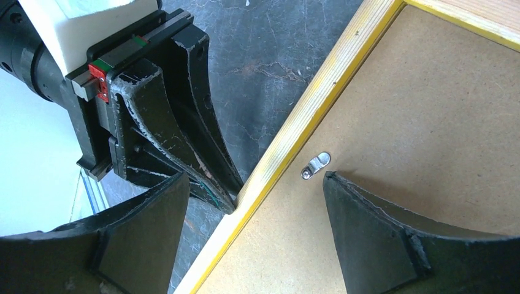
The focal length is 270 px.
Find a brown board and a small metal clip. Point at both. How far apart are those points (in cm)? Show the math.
Brown board: at (429, 122), depth ≈ 12.1 cm
Small metal clip: at (314, 164), depth ≈ 16.0 cm
Offset across the image ≈ 5.0 cm
Depth offset = 16.0 - 12.1 = 3.9 cm
Total distance = √(offset across the image² + depth offset²) = √(5.0² + 3.9²) = 6.3 cm
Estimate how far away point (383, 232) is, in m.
0.079
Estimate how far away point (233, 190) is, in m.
0.197
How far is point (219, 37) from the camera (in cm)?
24.2
